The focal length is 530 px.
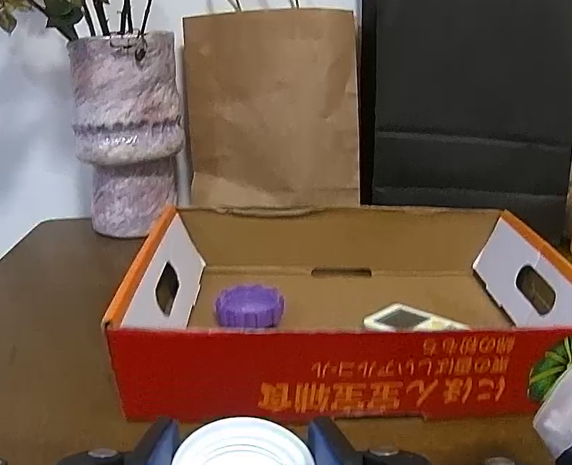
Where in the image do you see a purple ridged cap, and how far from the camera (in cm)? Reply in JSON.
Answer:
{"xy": [250, 306], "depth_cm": 41.7}

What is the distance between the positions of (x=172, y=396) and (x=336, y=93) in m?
0.43

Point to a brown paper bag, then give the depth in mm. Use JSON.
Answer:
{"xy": [274, 108], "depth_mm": 623}

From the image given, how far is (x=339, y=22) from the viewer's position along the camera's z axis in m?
0.60

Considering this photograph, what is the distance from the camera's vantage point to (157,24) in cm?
64.7

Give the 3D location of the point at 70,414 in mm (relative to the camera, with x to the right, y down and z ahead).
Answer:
(-143, 119, 319)

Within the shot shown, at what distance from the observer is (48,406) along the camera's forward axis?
0.32 meters

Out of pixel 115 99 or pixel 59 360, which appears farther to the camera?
pixel 115 99

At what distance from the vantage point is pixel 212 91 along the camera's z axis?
633 mm

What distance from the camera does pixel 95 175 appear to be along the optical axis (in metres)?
0.62

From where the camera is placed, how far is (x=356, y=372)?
0.984 ft

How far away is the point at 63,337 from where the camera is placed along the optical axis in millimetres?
408

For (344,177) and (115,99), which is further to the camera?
(344,177)

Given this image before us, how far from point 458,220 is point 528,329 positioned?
0.755ft

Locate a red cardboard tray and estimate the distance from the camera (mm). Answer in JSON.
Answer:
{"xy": [320, 379], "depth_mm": 301}

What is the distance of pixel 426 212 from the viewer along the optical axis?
1.666 ft

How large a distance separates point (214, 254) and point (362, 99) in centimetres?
27.0

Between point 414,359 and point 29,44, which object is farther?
point 29,44

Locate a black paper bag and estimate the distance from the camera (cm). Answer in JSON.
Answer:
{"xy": [470, 87], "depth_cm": 57.3}

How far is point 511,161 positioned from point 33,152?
63.8 cm

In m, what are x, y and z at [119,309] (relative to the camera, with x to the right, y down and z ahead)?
(-0.101, 0.046, 0.308)
